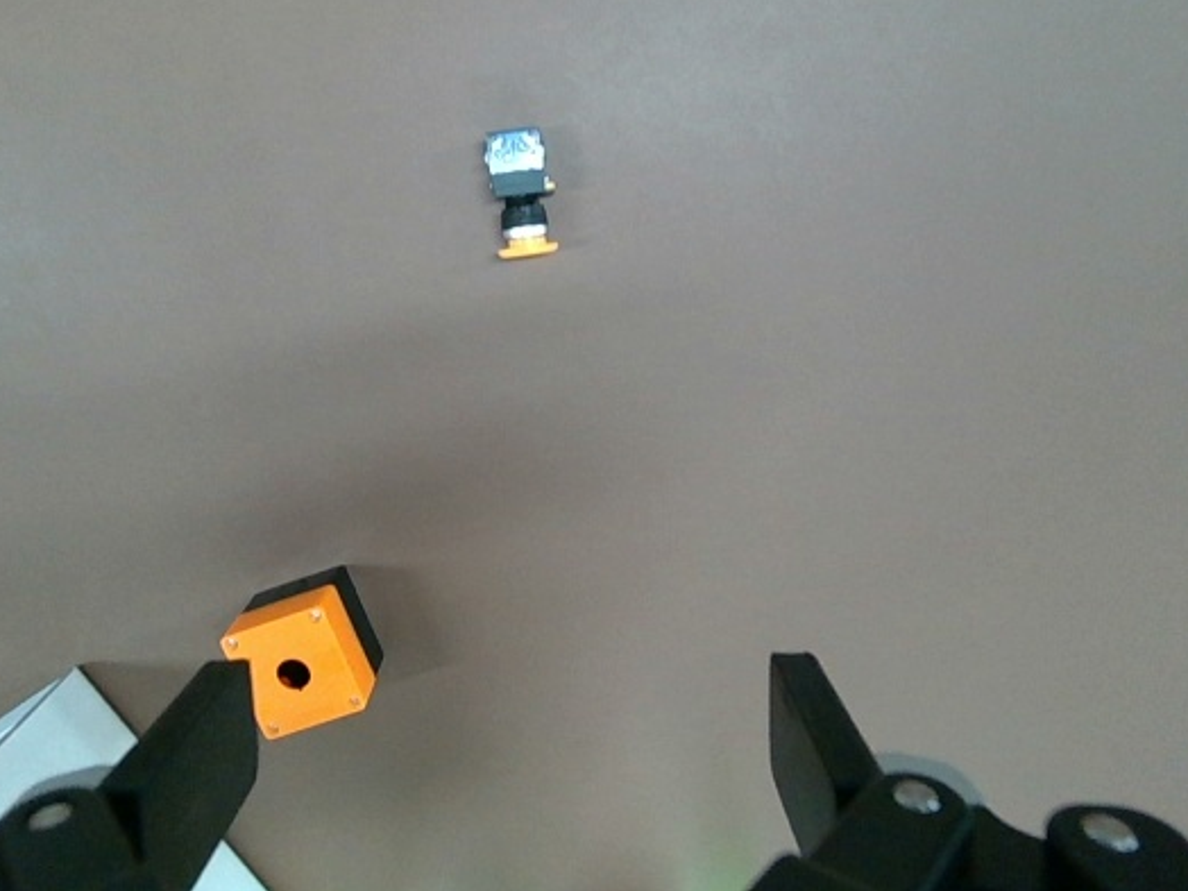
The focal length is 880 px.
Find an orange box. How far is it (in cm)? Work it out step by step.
Location: (304, 658)
Endpoints: (279, 597), (326, 725)
Apparent span = √((326 - 279)² + (725 - 597)²) = 136 px
True span ≈ 8.8 cm
Distance from the camera = focal length · true span / apparent span = 880 · 8.8 / 136 = 56.9 cm
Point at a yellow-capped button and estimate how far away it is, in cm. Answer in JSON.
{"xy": [518, 189], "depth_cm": 53.6}
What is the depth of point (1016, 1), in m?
0.539
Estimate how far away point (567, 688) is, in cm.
63.3
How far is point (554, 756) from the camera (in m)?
0.644
